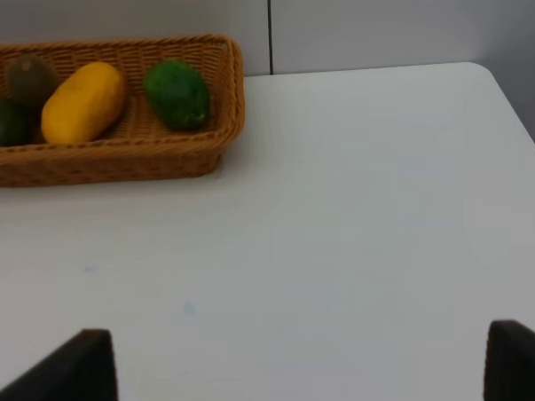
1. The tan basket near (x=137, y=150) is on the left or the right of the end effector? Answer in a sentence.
In the photo, the tan basket near (x=137, y=150) is found to the left of the gripper.
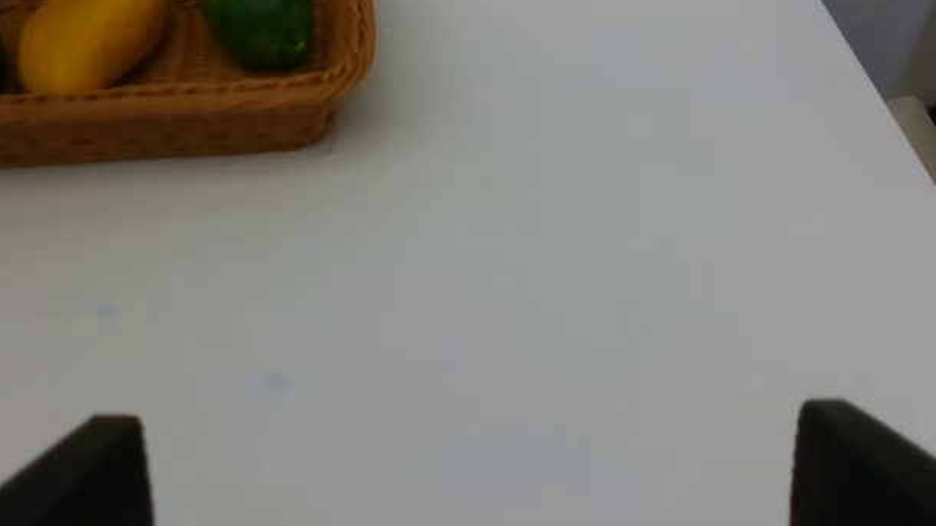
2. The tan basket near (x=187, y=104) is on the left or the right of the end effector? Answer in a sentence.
In the photo, the tan basket near (x=187, y=104) is found to the left of the gripper.
